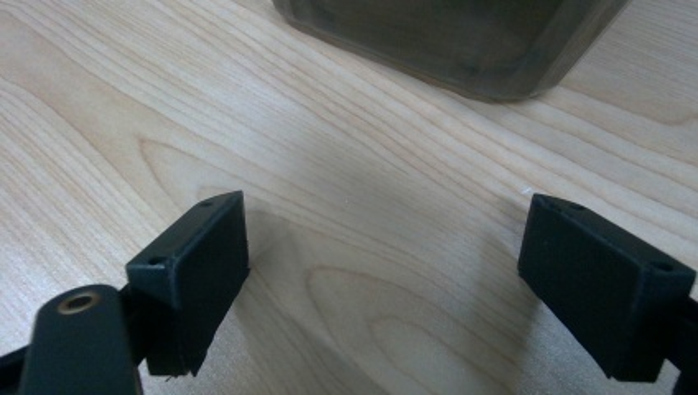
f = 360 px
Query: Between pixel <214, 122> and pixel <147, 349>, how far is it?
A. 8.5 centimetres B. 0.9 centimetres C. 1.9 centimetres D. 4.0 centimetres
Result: A
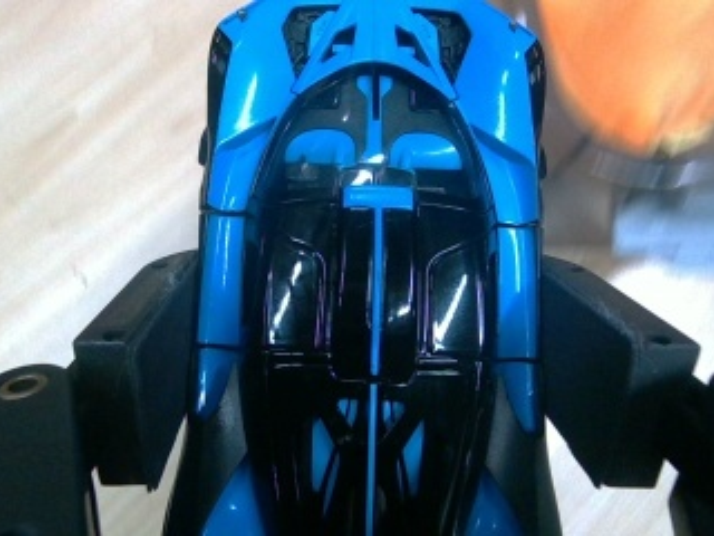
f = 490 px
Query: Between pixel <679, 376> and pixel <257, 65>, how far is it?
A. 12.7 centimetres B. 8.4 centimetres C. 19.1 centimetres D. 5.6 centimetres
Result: B
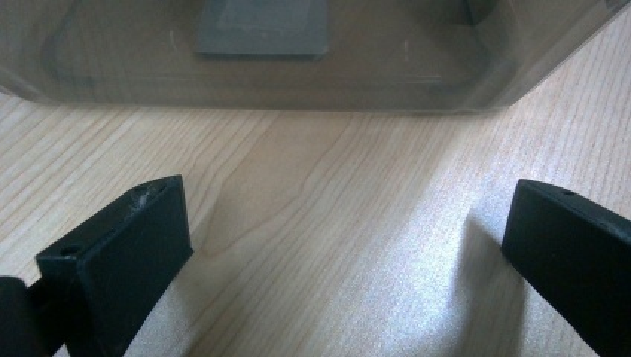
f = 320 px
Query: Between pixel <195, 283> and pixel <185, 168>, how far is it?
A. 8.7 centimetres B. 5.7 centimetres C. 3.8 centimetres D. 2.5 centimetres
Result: C
